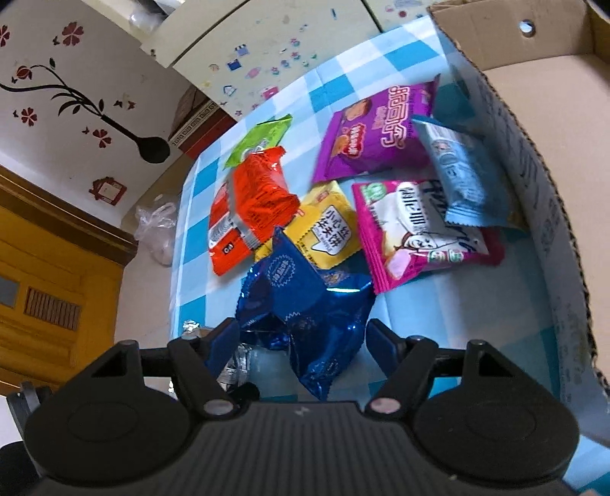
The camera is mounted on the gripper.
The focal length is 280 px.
Depth reading at the cardboard box at x=534, y=172? Reply in plain English.
Answer:
About 9.4 cm.
which is nearer, the shiny blue packet at x=305, y=298 or the red packet at x=252, y=206
Reply in plain English.
Answer:
The shiny blue packet is in front.
Depth of the spot at x=313, y=76 from the viewer? Reply in plain English.
Answer:
I'd say 33.7 cm.
Let me know the depth of the spot at x=61, y=272. Reply in plain English.
Answer:
Estimated at 93.6 cm.
How far off is the shiny blue packet at x=305, y=298 from the red packet at x=252, y=206? Reply in plain English.
Answer:
approx 10.9 cm
From this vantage point, how far off is the spot at x=466, y=160? Reply in plain English.
Answer:
13.6 cm or so.
From the camera, how far is the spot at x=182, y=366? Reply in plain English.
Answer:
It's roughly 7.3 cm from the lens.
Give the depth of the spot at x=140, y=282 relative to the camera. Reply in plain English.
Answer:
104.9 cm.
